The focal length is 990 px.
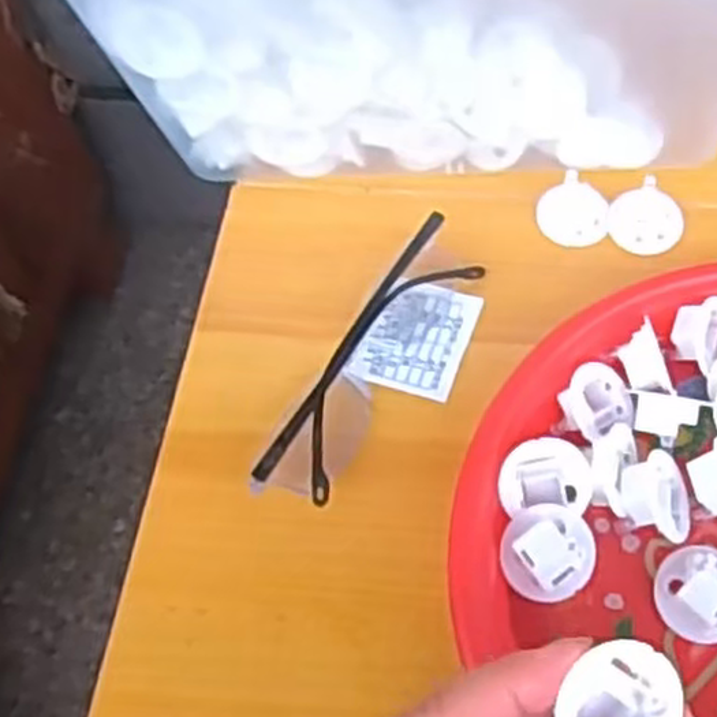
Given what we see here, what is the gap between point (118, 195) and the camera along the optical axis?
3.567 feet

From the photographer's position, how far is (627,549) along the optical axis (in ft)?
1.139

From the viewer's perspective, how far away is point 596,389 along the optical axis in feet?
1.212

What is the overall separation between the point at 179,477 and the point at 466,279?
140 mm

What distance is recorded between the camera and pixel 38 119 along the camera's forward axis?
85.4 centimetres

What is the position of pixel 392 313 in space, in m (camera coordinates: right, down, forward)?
(0.016, -0.019, 0.413)

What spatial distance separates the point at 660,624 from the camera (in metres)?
0.332

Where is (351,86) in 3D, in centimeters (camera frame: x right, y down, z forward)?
(-0.1, -11.1, 40.8)

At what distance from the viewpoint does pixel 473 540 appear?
13.35 inches

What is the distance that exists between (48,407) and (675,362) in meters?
0.723

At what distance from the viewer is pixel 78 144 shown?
0.925 meters

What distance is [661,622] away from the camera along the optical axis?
1.088 feet

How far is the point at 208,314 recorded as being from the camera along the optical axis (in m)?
0.424

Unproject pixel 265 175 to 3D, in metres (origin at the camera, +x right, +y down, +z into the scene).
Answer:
(-0.040, -0.084, 0.467)

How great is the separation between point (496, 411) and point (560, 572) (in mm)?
62

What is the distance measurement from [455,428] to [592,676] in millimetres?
153

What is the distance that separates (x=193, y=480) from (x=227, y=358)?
0.055 m
